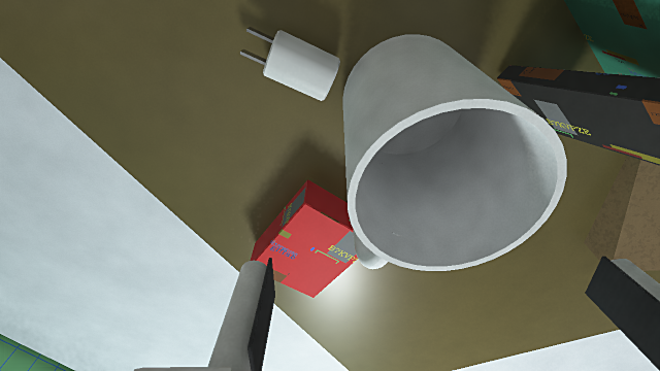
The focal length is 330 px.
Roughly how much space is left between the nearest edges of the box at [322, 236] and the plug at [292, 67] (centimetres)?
6.7 centimeters

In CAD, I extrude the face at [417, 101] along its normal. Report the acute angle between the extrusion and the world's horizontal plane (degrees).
0 deg

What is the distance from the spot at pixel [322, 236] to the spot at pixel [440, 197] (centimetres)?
9.3 centimeters

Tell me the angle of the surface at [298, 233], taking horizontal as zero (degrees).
0 deg

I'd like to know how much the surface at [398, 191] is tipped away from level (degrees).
90 deg

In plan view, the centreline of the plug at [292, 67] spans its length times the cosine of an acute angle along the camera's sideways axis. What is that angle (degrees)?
24 deg

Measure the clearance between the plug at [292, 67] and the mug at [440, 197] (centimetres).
1.0 centimeters

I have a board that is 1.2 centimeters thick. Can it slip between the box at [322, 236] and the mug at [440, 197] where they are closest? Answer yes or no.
Yes

